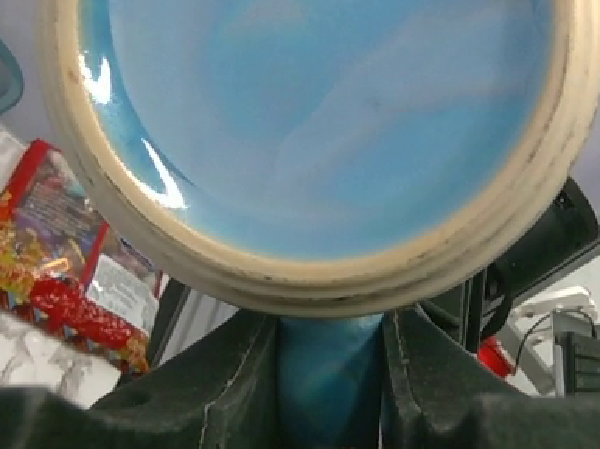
Q: How far does the camera sit from the surface at (471, 180)?
A) 85 millimeters B) 120 millimeters
A: A) 85 millimeters
Q: For my depth test, please say which of the surface at (109, 236) and the surface at (148, 84) is the farther object.
A) the surface at (148, 84) B) the surface at (109, 236)
A: B) the surface at (109, 236)
Q: Kindly provide the distance between the surface at (76, 205) and the surface at (263, 196).
A) 662 millimeters B) 454 millimeters
A: A) 662 millimeters
Q: camera to the surface at (263, 196) distance pls
A) 92 millimeters B) 51 millimeters
A: A) 92 millimeters
Q: What's the camera's distance to the surface at (212, 24)?
A) 60 millimeters B) 143 millimeters C) 93 millimeters
A: C) 93 millimeters
Q: What distance separates the surface at (76, 205) from the camera?
A) 708 millimeters B) 499 millimeters
A: A) 708 millimeters
